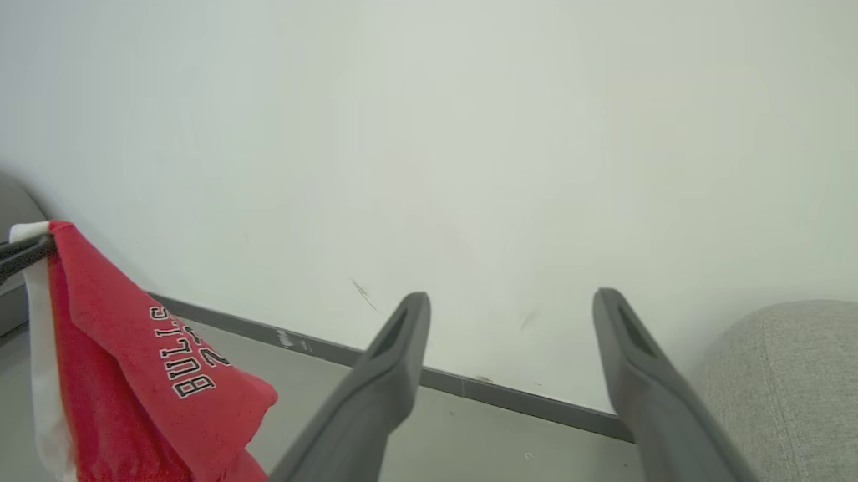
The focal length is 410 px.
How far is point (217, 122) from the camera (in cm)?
52.3
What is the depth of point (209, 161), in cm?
56.8
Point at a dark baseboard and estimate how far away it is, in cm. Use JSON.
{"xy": [498, 391], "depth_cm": 61.4}
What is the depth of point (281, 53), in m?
0.436
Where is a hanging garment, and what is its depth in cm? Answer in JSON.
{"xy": [138, 383], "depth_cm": 22.2}
